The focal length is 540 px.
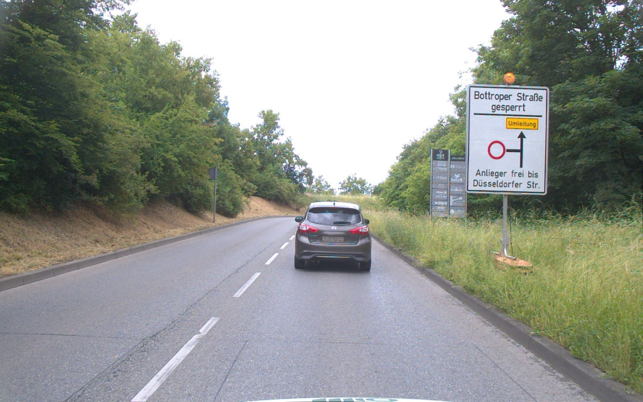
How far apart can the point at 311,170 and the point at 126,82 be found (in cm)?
4772

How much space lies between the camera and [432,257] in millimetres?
12121

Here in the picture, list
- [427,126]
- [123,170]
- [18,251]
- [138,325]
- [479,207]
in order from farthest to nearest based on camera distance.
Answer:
[427,126]
[479,207]
[123,170]
[18,251]
[138,325]

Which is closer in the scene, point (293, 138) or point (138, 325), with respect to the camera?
point (138, 325)

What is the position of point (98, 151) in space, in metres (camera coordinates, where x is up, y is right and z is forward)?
(1.32, -6.80, 16.11)

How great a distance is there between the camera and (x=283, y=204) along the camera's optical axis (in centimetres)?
6299

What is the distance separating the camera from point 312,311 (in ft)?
25.3

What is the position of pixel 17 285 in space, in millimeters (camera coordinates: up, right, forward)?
(-1359, -5033, 8798)

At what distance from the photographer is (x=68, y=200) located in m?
16.4

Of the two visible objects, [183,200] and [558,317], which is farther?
[183,200]

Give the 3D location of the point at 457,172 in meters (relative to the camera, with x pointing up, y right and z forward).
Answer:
(0.94, 5.13, 21.19)

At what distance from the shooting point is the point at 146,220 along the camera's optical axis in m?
22.2

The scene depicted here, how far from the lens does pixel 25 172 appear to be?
1416cm

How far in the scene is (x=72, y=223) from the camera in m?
16.5

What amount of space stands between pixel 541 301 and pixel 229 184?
34.2m

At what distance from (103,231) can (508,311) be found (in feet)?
45.3

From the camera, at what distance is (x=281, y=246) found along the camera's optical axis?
1855 cm

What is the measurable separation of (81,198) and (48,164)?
4.74 metres

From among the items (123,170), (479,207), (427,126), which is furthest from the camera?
(427,126)

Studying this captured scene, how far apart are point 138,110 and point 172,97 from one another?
65.7 inches

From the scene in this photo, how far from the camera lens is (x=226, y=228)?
1075 inches

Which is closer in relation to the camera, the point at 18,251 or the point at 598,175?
the point at 18,251

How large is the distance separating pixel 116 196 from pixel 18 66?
6608 mm
